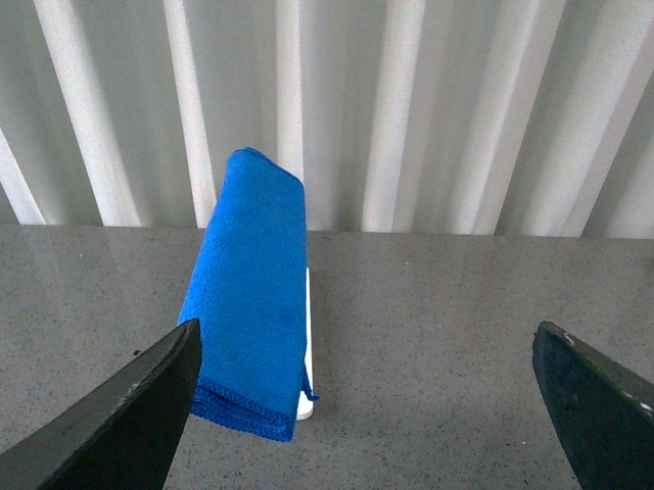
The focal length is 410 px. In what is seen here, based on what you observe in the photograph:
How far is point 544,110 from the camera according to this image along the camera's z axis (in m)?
0.63

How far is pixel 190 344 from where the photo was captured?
0.09 m

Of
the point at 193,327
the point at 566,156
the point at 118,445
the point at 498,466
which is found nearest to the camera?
the point at 118,445

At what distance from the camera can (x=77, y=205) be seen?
2.334ft

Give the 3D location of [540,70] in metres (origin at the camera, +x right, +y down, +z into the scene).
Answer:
(0.301, -0.254, 0.570)

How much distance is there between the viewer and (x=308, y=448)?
0.36m

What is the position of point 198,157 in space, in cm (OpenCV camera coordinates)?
(-19.6, -14.2, 62.2)

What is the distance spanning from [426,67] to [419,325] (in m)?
0.35

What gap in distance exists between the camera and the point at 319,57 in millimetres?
551

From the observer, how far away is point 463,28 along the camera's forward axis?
0.56 meters

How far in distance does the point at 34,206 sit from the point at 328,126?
50.3cm

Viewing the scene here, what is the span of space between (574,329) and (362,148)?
15.49 inches

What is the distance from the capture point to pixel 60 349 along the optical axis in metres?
0.45

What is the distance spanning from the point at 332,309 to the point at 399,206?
246 mm

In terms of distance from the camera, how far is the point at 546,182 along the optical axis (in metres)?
0.69

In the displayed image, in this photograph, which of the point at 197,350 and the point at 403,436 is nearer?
the point at 197,350

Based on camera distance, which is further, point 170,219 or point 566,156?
point 170,219

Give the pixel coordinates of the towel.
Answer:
(250, 296)
